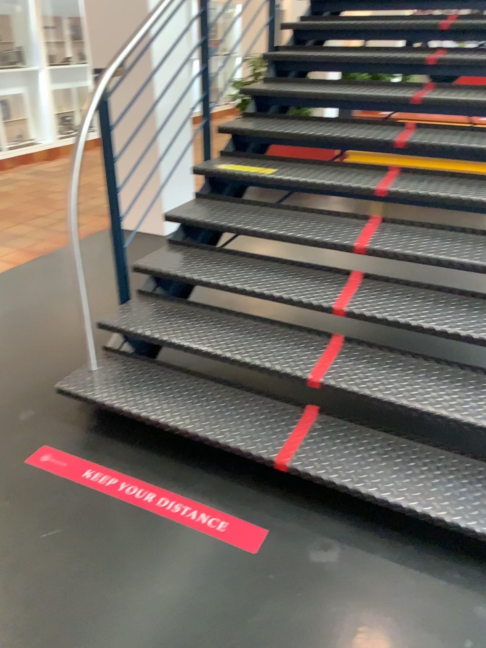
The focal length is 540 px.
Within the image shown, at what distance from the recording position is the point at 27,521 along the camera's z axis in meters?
1.84

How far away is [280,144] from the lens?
9.83ft

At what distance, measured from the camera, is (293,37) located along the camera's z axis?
12.4ft

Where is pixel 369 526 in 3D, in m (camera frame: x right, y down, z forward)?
(0.43, 0.71, 1.81)

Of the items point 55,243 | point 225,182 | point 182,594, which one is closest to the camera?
point 182,594

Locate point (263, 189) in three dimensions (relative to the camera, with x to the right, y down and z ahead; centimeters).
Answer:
(11, -67, 282)

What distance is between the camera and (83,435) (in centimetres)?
224

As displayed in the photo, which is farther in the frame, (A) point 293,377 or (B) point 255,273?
(B) point 255,273

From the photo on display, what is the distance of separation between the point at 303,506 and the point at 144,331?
101 centimetres

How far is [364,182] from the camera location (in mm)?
2721

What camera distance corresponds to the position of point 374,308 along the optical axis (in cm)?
221

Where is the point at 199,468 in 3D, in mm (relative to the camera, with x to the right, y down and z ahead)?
(-161, 581, 2061)

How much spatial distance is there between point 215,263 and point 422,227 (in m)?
0.98

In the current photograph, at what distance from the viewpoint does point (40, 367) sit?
2.71 m

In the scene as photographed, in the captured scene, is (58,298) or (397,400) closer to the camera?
(397,400)

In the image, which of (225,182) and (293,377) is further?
(225,182)

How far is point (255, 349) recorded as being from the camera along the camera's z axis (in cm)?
220

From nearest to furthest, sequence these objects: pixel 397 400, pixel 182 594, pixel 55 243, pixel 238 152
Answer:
pixel 182 594 < pixel 397 400 < pixel 238 152 < pixel 55 243

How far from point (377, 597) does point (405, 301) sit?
1.15 metres

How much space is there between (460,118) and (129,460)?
233cm

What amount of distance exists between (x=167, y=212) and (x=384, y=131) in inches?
48.7

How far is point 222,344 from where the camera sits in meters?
2.24

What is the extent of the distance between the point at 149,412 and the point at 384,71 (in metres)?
2.41
